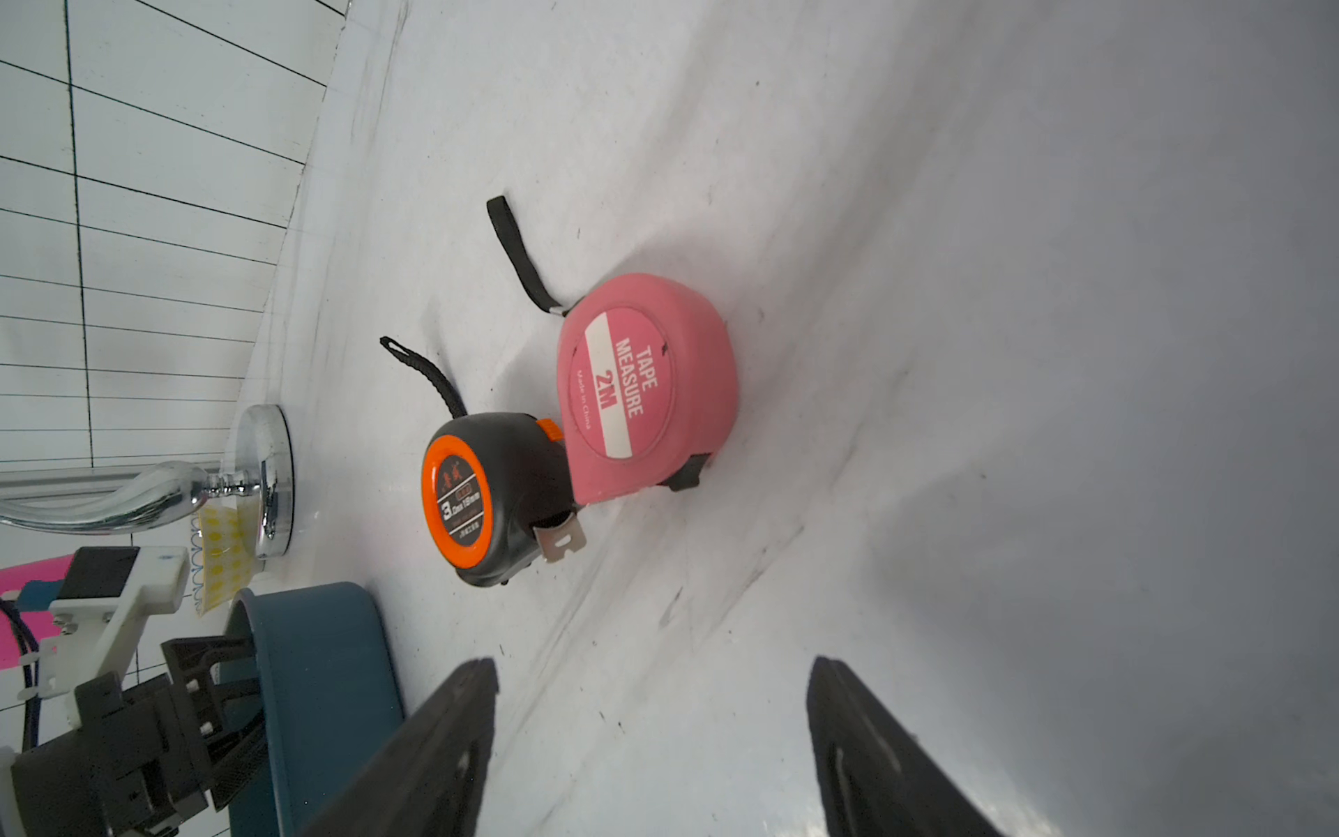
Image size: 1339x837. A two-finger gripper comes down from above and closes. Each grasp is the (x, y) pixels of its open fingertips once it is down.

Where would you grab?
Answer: [[630, 538], [688, 252]]

